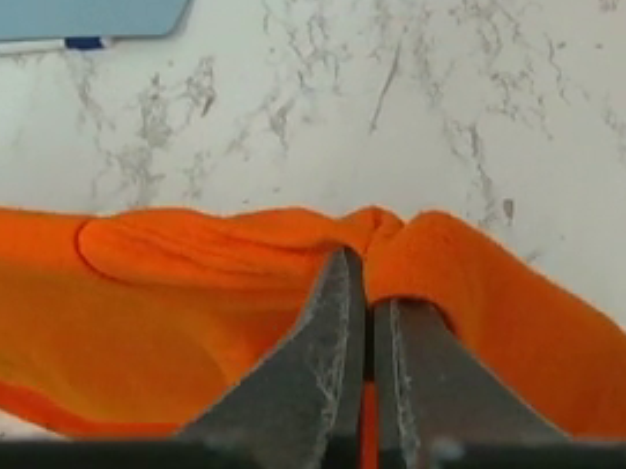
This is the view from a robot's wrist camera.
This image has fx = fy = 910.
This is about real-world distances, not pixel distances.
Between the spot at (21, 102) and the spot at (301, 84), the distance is 24 cm.
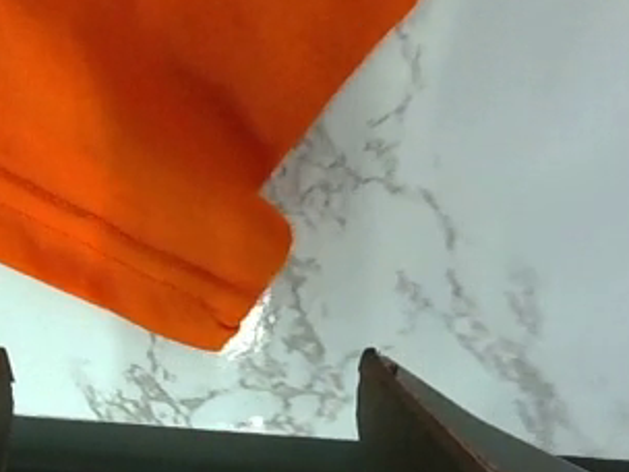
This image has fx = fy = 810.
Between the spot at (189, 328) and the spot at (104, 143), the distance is 5 cm.
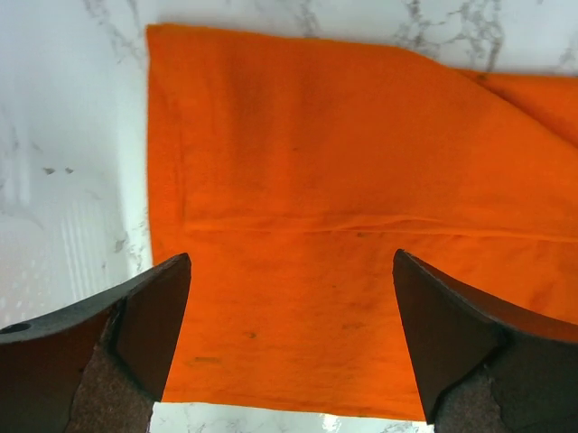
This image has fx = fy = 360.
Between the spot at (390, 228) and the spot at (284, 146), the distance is 9 cm.
